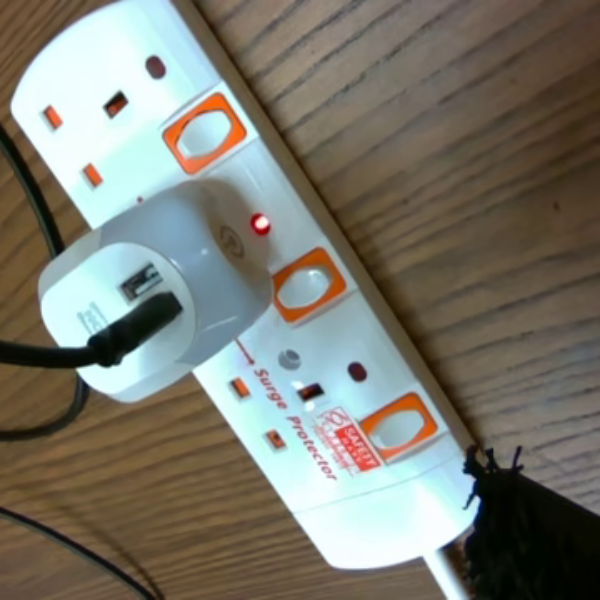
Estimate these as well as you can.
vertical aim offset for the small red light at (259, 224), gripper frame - 0.024 metres up
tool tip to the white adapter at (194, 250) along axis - 0.057 metres
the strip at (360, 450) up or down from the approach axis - down
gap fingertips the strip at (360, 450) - 0.095 metres
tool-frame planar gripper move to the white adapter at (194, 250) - 0.007 metres to the left, 0.025 metres up
